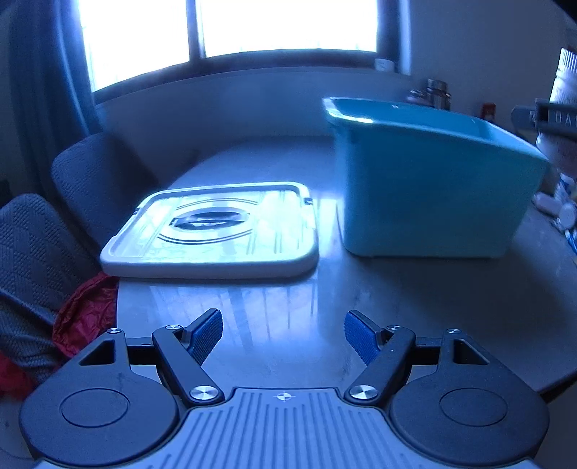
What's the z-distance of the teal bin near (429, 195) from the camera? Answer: approx. 10.3 inches
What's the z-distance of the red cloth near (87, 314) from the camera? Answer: approx. 20.2 inches
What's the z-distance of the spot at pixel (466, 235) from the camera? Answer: approx. 11.5 inches
